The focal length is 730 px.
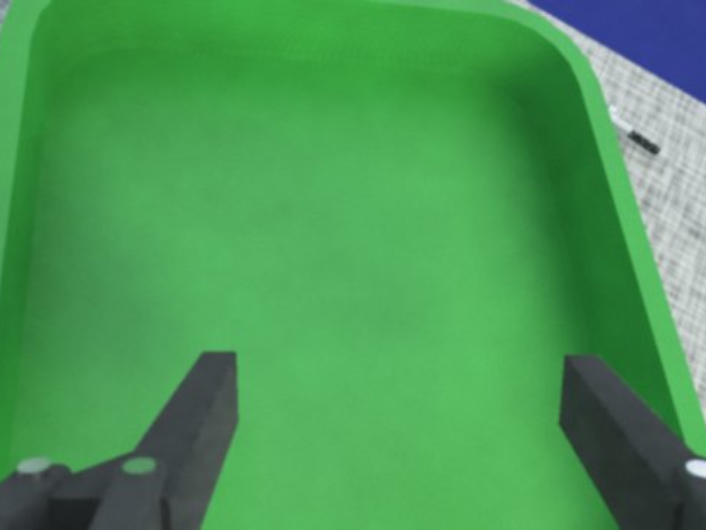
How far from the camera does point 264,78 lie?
0.775 feet

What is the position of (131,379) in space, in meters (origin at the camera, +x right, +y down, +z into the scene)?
(-0.055, 0.029, 0.184)

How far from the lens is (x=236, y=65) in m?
0.24

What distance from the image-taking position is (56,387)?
179 mm

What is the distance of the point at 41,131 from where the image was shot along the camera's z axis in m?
0.20

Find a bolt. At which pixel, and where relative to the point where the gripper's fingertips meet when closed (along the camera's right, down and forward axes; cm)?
(633, 134), offset (9.0, -7.5, 9.7)

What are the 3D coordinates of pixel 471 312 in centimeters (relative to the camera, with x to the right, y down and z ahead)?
(3.5, 1.4, 21.4)

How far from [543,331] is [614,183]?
0.158 ft

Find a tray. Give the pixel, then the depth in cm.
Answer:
[308, 249], 21.1 cm

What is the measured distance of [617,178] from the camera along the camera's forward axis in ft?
0.69

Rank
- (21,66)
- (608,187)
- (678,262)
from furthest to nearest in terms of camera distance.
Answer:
(678,262)
(608,187)
(21,66)

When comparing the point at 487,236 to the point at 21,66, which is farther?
the point at 487,236

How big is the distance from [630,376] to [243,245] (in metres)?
0.11

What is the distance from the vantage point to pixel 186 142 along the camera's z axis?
219 millimetres

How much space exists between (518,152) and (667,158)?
62 mm

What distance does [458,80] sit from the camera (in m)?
0.26

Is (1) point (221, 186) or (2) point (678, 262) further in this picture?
(2) point (678, 262)

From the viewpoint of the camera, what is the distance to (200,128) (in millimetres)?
222

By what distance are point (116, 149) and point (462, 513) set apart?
13.9 centimetres
